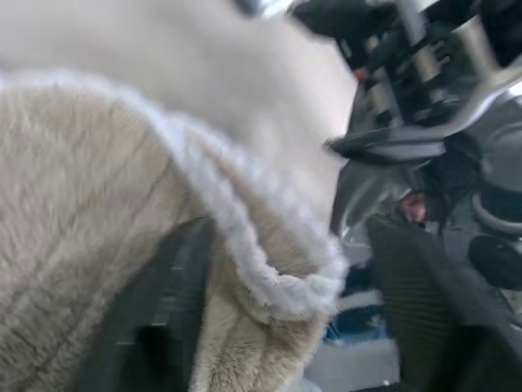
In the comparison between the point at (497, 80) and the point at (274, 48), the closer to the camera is the point at (497, 80).
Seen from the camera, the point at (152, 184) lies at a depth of 10.2 centimetres.
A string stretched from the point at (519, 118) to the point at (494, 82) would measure 8.5 centimetres.
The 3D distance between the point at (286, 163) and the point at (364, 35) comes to 11.6 centimetres.
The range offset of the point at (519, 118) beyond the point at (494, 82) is 5.9 centimetres.
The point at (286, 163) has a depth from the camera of 27.5 centimetres.
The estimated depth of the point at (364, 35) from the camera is 19.1 centimetres.
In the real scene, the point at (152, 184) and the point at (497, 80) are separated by 18.1 centimetres, point to point.
